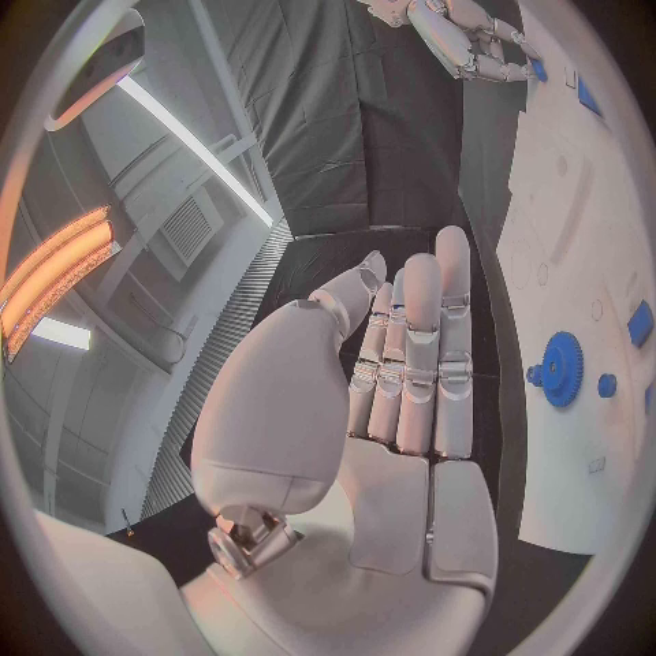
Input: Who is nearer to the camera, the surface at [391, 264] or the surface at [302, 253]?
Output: surface at [391, 264]
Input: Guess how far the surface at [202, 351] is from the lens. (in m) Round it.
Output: 1.4
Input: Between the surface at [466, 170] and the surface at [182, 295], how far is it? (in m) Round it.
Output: 2.2
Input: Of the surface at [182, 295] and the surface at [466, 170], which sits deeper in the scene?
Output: surface at [182, 295]
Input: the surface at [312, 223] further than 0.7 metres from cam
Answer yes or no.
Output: yes
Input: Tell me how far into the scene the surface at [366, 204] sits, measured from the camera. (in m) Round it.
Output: 1.2
